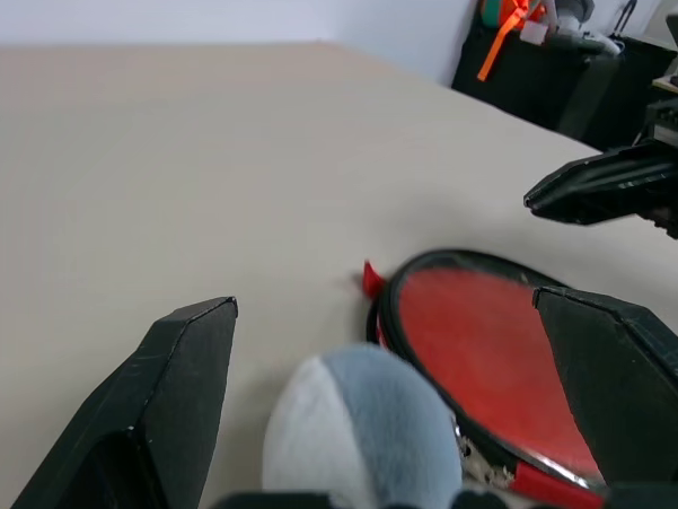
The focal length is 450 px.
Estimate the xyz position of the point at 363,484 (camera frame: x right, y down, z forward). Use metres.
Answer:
(0.006, 0.060, 0.113)

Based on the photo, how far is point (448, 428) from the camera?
140mm

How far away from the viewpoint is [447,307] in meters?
0.259

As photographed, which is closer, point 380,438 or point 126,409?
point 126,409

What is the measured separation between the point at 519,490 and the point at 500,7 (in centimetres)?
123.3

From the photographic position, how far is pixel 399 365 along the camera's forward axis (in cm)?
15.2

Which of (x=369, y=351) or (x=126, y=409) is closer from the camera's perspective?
(x=126, y=409)

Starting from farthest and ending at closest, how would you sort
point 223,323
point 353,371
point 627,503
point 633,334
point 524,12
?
point 524,12
point 353,371
point 223,323
point 633,334
point 627,503

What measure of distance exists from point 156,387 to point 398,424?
0.273 ft

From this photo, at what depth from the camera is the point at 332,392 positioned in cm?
13.0

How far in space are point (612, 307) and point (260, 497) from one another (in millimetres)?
68

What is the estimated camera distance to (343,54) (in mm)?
824

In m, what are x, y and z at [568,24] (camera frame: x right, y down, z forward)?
(0.587, -0.591, 1.110)

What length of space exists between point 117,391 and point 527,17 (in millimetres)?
1345

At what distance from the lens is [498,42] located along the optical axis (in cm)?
114.1

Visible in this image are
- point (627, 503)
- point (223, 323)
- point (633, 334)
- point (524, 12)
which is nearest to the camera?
point (627, 503)

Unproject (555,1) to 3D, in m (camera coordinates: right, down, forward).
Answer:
(0.557, -0.651, 1.114)

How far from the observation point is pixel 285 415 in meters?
0.128

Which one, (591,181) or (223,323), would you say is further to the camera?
(591,181)

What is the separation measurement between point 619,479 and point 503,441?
0.124 meters

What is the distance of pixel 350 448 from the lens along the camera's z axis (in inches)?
4.65

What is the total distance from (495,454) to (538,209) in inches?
5.04

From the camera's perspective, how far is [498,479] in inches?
7.30
